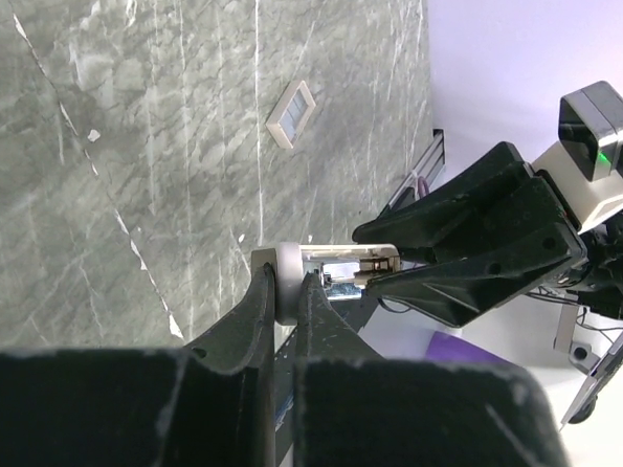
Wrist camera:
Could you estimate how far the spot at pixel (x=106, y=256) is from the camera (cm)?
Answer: ~23.7 cm
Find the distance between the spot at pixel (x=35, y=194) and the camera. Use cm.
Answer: ~20.0 cm
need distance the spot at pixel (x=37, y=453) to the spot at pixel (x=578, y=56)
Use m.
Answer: ~0.767 m
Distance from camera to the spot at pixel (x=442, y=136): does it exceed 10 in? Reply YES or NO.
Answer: YES
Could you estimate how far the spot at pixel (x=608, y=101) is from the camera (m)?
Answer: ~0.213 m
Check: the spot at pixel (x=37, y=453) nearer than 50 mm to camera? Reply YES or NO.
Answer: YES
